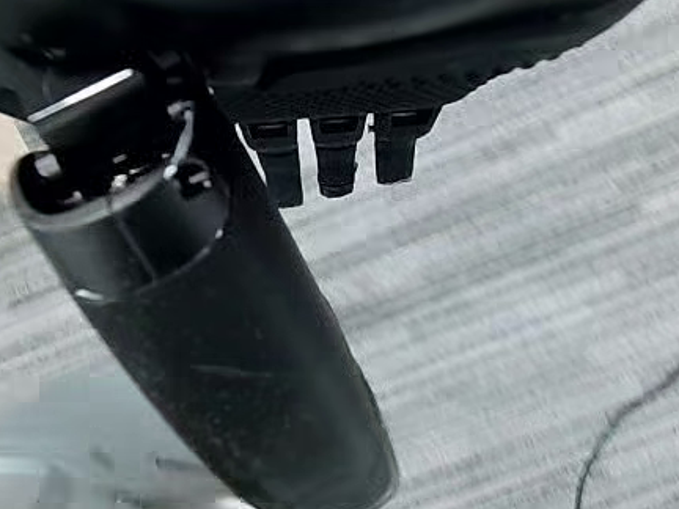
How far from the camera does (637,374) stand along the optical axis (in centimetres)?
56.4

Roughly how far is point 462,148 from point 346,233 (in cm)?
17.0

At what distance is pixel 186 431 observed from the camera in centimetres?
9.1

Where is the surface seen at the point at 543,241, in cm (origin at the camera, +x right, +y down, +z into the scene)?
(22.9, -1.6, 57.4)

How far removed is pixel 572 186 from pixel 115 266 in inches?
23.43

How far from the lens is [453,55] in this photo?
0.07 meters

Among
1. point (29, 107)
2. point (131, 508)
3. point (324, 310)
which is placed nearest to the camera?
point (29, 107)

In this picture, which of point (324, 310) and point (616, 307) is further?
point (616, 307)

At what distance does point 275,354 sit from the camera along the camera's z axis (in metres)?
0.09

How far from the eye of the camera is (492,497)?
559 mm

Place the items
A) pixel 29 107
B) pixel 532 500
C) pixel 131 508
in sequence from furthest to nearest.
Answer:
pixel 532 500 > pixel 131 508 > pixel 29 107

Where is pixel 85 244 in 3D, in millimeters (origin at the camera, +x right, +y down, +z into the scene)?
(-35, -1, 63)

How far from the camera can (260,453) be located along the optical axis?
9.8 cm

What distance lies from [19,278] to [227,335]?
0.66 meters

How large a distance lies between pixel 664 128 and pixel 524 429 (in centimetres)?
37.2

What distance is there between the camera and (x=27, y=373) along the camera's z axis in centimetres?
58.9

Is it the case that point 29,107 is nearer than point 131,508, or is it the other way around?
point 29,107

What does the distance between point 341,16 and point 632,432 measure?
63.4 centimetres

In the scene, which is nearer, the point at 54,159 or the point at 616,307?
the point at 54,159

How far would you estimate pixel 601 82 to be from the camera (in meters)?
0.58

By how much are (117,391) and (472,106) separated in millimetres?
528

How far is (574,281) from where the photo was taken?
1.873 feet

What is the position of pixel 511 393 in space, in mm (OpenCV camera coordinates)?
(189, 155, 564)
